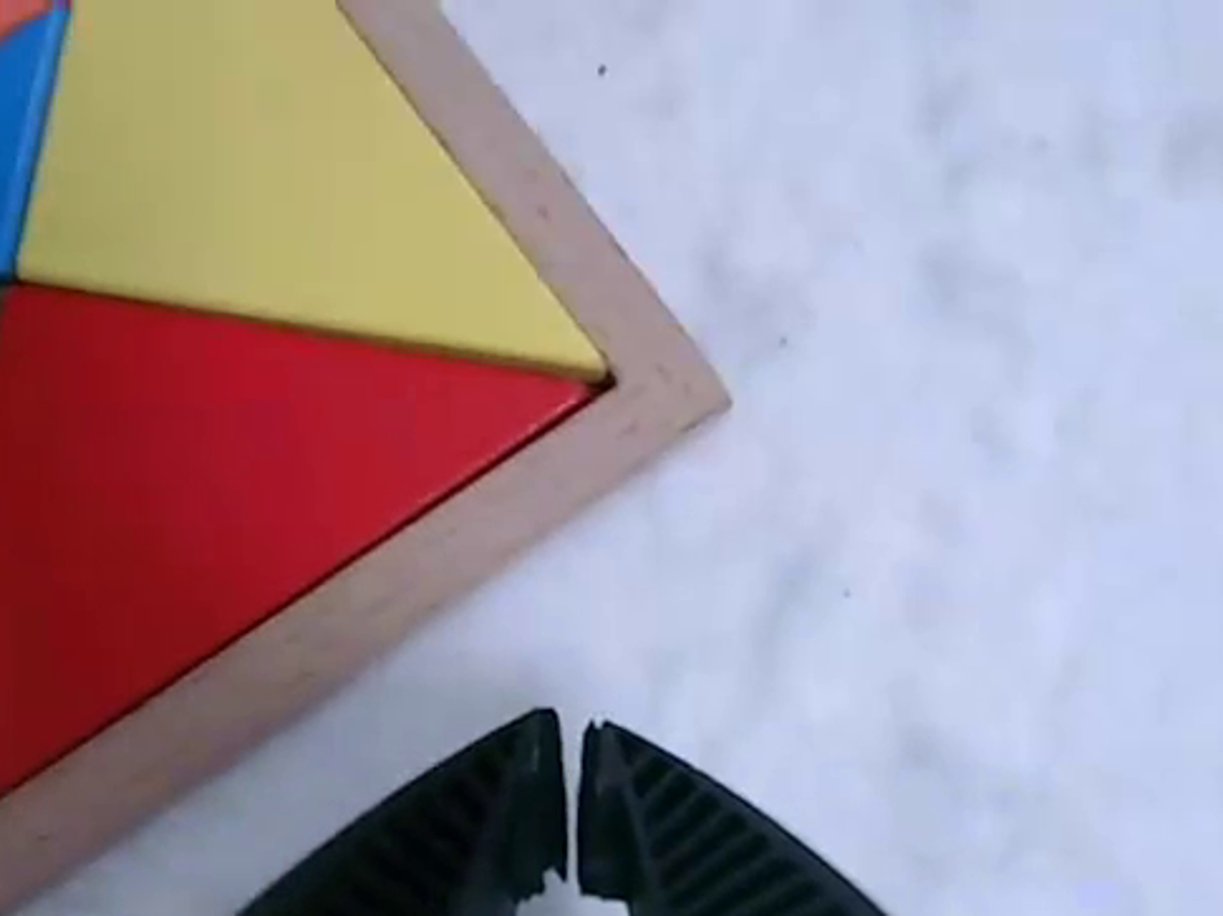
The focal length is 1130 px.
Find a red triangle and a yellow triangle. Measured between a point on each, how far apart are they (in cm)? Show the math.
Red triangle: pixel (177, 468), depth ≈ 12.7 cm
Yellow triangle: pixel (240, 165), depth ≈ 12.9 cm
Gap across the image ≈ 3.5 cm
Depth gap = 12.9 - 12.7 = 0.2 cm
Straight-line distance = sqrt(gap across the image^2 + depth gap^2) = sqrt(3.5^2 + 0.2^2) = 3.5 cm
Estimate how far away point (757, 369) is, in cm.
13.8
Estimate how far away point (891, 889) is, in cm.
13.4
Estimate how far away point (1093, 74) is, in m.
0.14
